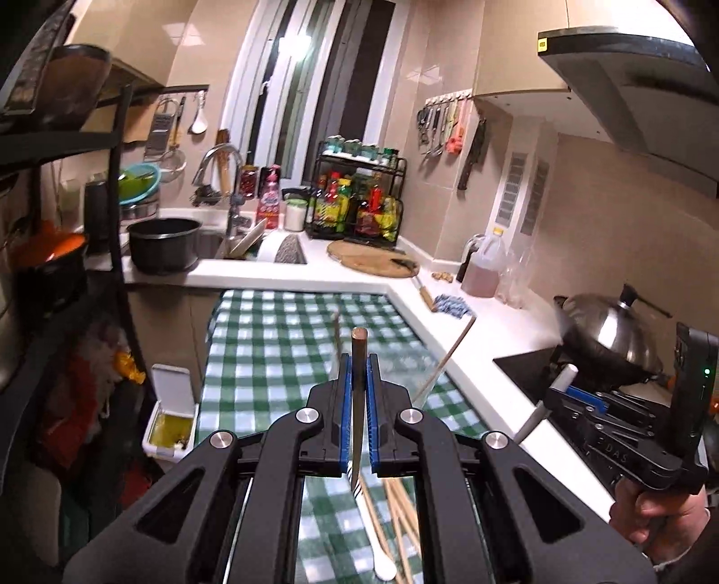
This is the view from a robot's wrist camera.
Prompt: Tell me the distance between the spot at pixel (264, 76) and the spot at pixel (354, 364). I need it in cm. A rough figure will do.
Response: 146 centimetres

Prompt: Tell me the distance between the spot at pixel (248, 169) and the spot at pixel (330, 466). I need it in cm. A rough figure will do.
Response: 129 centimetres

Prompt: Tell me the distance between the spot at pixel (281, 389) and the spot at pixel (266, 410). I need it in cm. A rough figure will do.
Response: 6 centimetres

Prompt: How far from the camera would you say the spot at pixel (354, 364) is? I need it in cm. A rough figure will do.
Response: 12 centimetres

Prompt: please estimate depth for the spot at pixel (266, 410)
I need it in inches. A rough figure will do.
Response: 16 inches

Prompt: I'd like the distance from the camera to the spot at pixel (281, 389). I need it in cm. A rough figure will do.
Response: 45 centimetres

